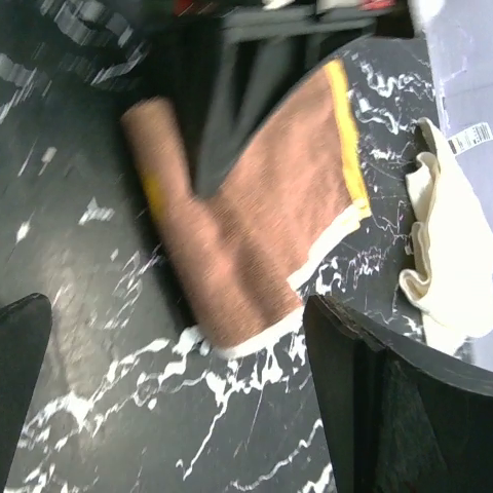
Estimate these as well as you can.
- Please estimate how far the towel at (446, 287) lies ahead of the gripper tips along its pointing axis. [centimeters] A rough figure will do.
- Roughly 17 cm.
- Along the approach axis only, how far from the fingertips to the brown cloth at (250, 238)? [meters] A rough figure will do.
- I'd say 0.07 m.
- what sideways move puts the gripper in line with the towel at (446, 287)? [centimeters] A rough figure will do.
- About 26 cm right.
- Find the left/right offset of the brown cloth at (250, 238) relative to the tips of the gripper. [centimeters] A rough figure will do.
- It comes to 3 cm right.
